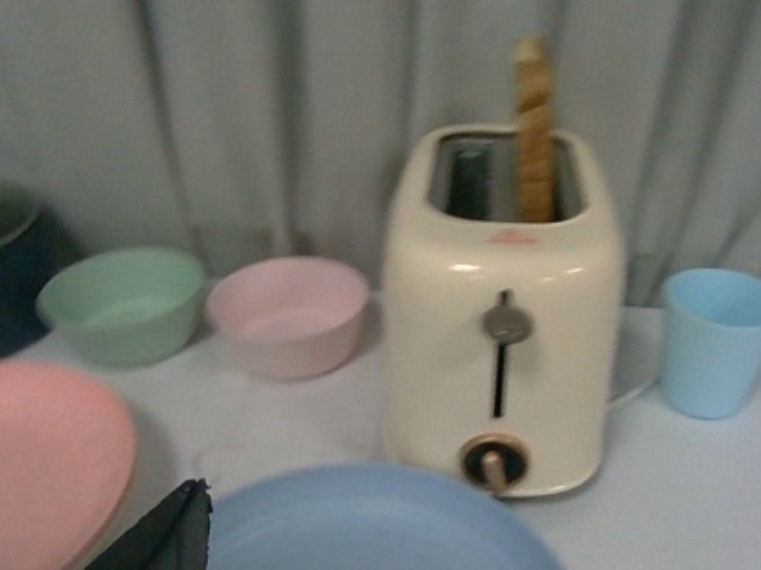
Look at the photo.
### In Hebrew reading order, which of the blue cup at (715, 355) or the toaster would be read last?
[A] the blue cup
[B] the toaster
[B]

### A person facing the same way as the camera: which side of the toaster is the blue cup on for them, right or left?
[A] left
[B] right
[B]

